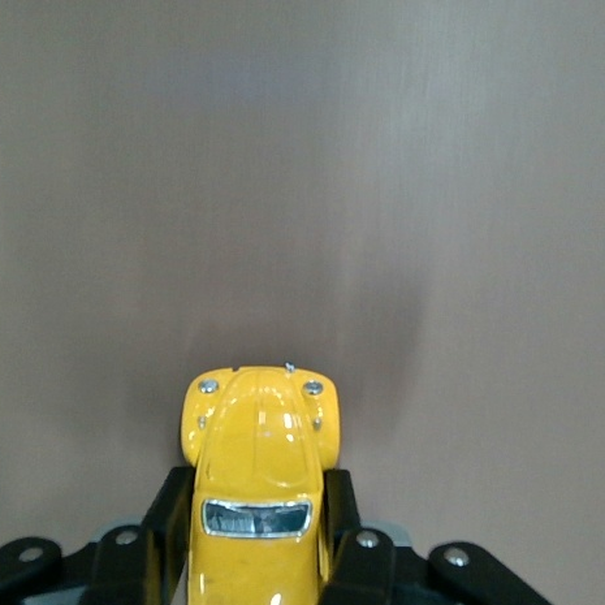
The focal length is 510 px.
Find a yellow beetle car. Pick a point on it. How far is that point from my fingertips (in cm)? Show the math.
Where the fingertips would meet: pixel (262, 497), depth ≈ 16.4 cm
Yellow beetle car: pixel (259, 426), depth ≈ 13.9 cm
Ahead = object depth − fingertip depth = 13.9 − 16.4 = -2.5 cm
Right of the fingertips ≈ 0.1 cm
Down from the fingertips ≈ -2.9 cm
Straight-line distance = √(ahead² + right² + down²) = √((-2.5)² + 0.1² + (-2.9)²) = 3.8 cm
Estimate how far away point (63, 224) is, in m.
0.160
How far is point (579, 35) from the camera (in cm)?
16.0
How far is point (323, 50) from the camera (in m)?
0.159
